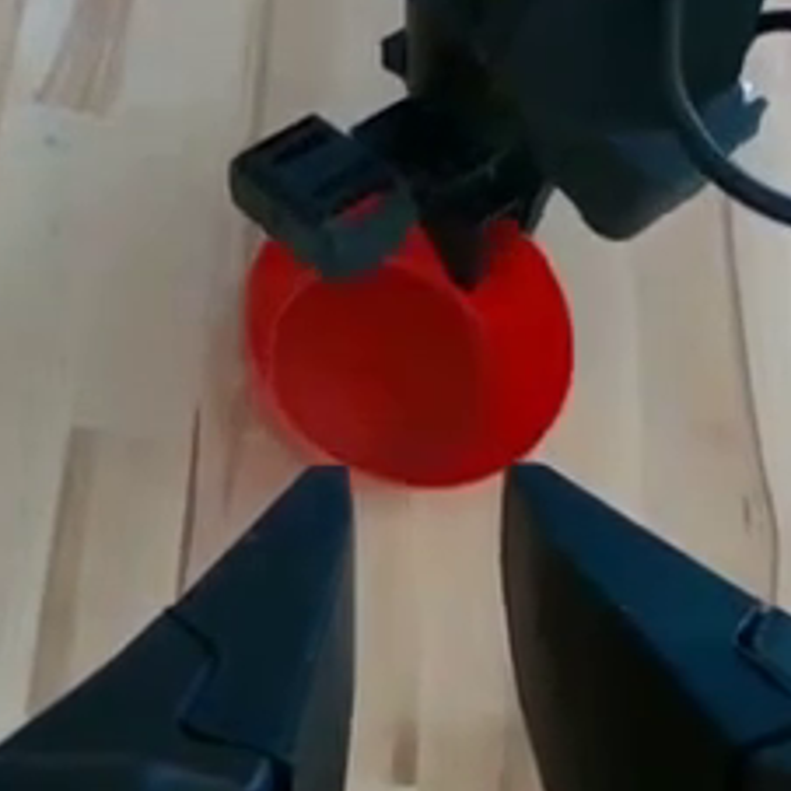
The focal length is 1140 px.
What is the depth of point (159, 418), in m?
0.41
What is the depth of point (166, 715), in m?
0.06
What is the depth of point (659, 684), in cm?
7.1
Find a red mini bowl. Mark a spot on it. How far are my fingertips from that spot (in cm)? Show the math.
Where the fingertips would meet: pixel (453, 529), depth ≈ 10.9 cm
Red mini bowl: pixel (407, 369), depth ≈ 43.4 cm
Forward = object depth − fingertip depth = 43.4 − 10.9 = 32.5 cm
Right of the fingertips ≈ 1.4 cm
Down from the fingertips ≈ -0.6 cm
Distance = √(forward² + right² + down²) = √(32.5² + 1.4² + (-0.6)²) = 32.5 cm
